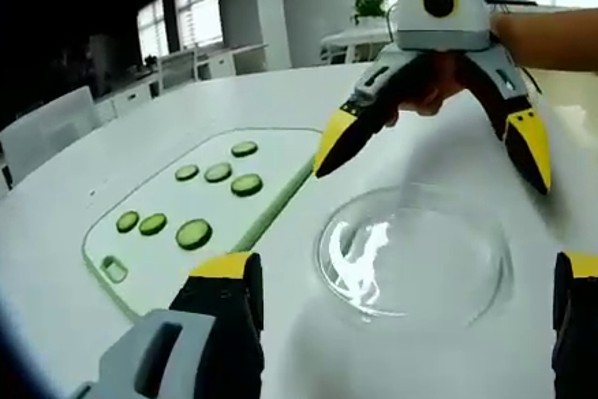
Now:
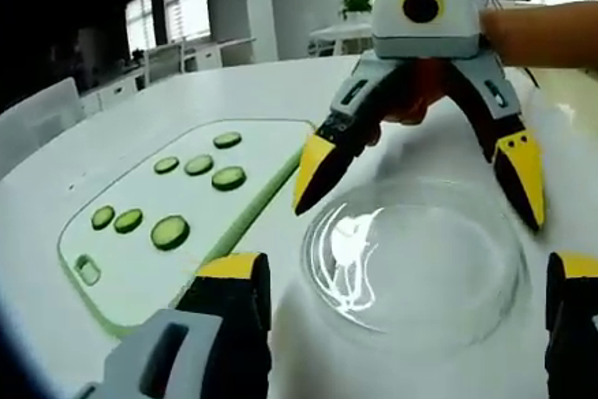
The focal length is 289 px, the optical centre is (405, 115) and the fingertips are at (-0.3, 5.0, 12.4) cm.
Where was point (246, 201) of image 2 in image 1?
[263, 206]
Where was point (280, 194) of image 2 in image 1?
[295, 200]
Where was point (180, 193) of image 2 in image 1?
[201, 199]
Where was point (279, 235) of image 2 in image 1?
[293, 236]
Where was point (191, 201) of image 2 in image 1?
[212, 206]
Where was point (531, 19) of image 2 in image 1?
[538, 24]
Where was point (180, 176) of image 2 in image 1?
[201, 183]
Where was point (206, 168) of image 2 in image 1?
[225, 176]
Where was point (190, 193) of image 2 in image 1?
[211, 199]
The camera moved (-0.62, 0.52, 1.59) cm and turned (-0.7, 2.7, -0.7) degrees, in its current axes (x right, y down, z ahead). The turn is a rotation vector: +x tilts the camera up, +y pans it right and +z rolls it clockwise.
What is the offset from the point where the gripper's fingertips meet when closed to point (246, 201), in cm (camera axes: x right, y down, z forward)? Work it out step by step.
In image 1: (263, 206)
Lens distortion: too large to triangulate
Depth ≈ 17.3 cm
Right of the camera ≈ -11.1 cm
Down from the camera ≈ 6.0 cm
Offset = (right, down, depth) - fingertips = (-11.1, 6.0, 17.3) - (-0.3, 5.0, 12.4) = (-10.8, 1.0, 4.9) cm
Between the fingers? no
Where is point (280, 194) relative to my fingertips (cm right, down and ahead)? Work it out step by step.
In image 1: (295, 200)
Lens distortion: too large to triangulate
Depth ≈ 19.3 cm
Right of the camera ≈ -9.2 cm
Down from the camera ≈ 5.8 cm
Offset = (right, down, depth) - fingertips = (-9.2, 5.8, 19.3) - (-0.3, 5.0, 12.4) = (-8.9, 0.8, 6.9) cm
Between the fingers? no
